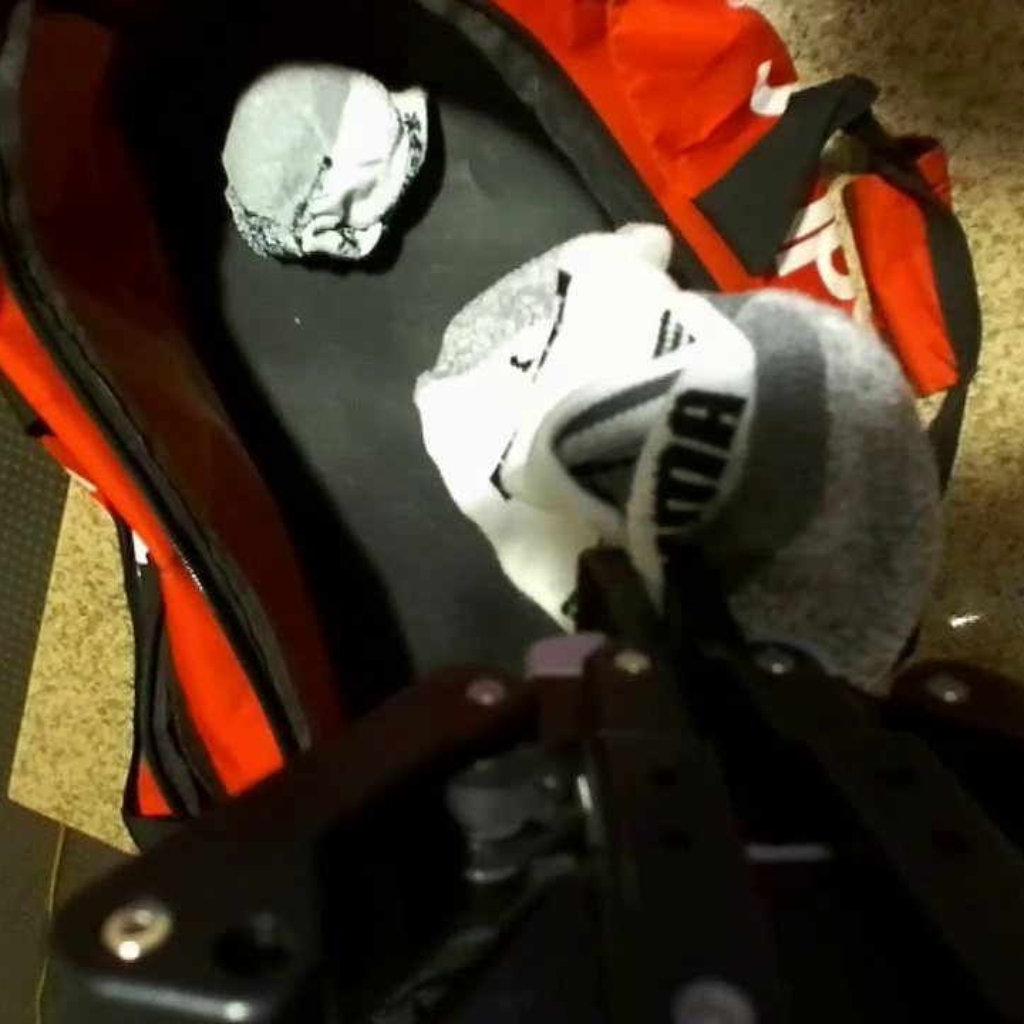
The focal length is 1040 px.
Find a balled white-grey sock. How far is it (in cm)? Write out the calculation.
Pixel: (324, 162)
Endpoints: (301, 259), (343, 66)
Size in pixels = √((343 - 301)² + (259 - 66)²) = 198 px
True size ≈ 8.3 cm
Distance = focal length · true size / size in pixels = 1040 · 8.3 / 198 = 43.6 cm
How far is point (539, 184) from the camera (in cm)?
48.6
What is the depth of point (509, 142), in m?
0.48
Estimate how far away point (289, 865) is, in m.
0.09
